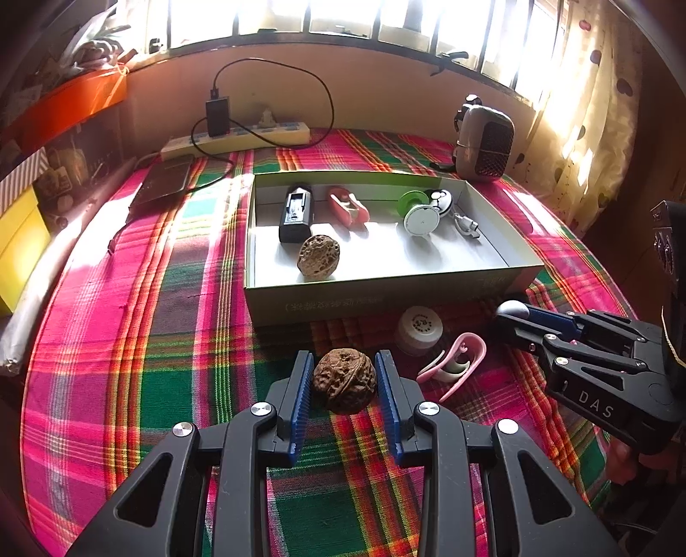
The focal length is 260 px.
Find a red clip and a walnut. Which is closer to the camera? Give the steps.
Red clip: pixel (348, 207), depth ~ 24.0 cm
Walnut: pixel (344, 381), depth ~ 10.3 cm
Depths: 10.3 < 24.0
Closer to the camera: walnut
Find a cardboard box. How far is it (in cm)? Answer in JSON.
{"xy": [386, 295], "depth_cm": 16.0}
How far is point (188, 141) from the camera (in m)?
0.34
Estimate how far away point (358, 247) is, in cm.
21.8
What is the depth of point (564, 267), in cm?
25.7
